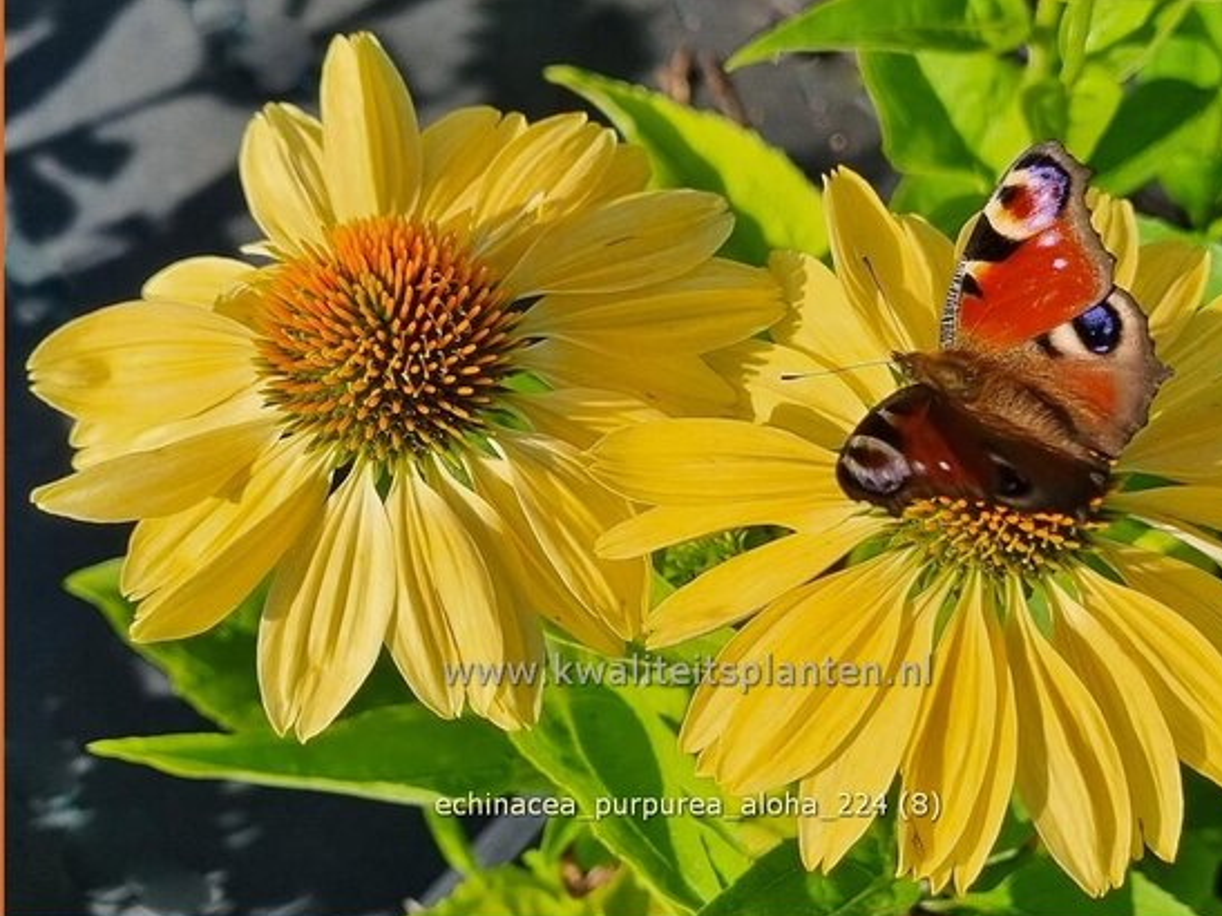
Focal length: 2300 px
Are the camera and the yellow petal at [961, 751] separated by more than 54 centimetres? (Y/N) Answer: N.
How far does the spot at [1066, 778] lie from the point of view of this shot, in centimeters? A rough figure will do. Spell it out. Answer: Thirty centimetres.
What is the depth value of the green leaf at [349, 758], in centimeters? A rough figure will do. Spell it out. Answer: Thirty-five centimetres.
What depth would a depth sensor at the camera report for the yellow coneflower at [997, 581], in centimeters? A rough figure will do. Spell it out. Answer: Thirty-three centimetres.
